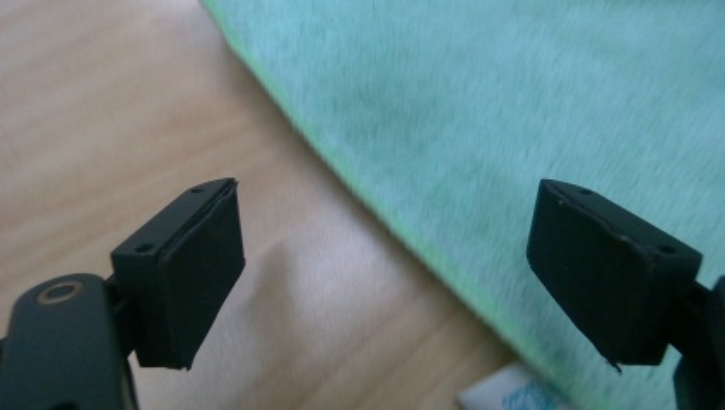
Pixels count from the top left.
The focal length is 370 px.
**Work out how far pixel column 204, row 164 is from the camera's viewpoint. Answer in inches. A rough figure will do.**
5in

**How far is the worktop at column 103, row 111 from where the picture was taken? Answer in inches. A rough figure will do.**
6in

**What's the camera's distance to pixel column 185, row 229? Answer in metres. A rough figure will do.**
0.07m

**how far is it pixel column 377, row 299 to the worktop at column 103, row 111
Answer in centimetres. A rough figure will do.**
13cm

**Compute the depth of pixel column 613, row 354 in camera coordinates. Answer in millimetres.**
73mm

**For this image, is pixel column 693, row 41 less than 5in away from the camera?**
no

